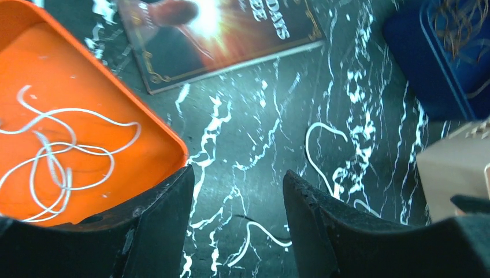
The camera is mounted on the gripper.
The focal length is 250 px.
In a horizontally flipped, selfie-style version of this photo, is the orange tray at (46, 62) on the right or left? right
If the orange tray at (46, 62) were slid sideways to the nearer side edge of the photo, which edge would it reach, right or left? left
